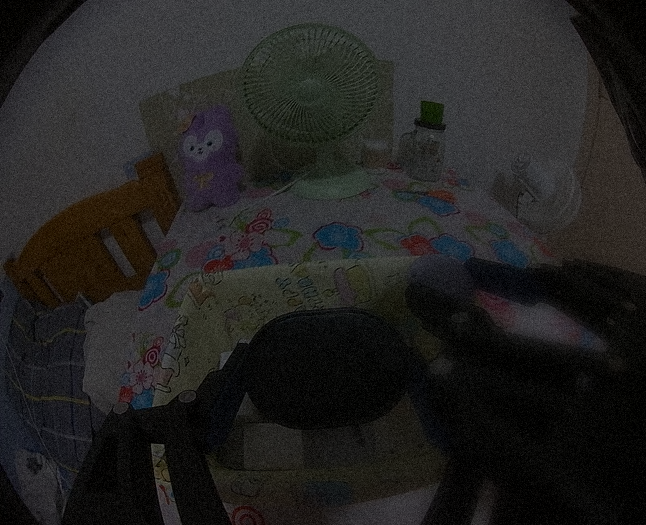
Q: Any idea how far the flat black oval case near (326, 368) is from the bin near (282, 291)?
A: That's roughly 103 mm.
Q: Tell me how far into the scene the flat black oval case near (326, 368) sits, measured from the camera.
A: Depth: 100 mm.
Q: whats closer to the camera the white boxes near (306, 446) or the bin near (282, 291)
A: It's the white boxes.
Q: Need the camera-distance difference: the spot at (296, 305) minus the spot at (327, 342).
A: Just about 96 mm.
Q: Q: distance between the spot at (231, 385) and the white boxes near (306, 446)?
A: Around 109 mm.
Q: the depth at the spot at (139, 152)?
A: I'd say 406 mm.
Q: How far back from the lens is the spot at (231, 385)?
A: Looks like 83 mm.
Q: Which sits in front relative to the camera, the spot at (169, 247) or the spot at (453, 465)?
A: The spot at (453, 465), by the look of it.
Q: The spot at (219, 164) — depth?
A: Maybe 418 mm.
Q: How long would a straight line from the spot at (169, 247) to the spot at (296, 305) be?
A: My estimate is 330 mm.
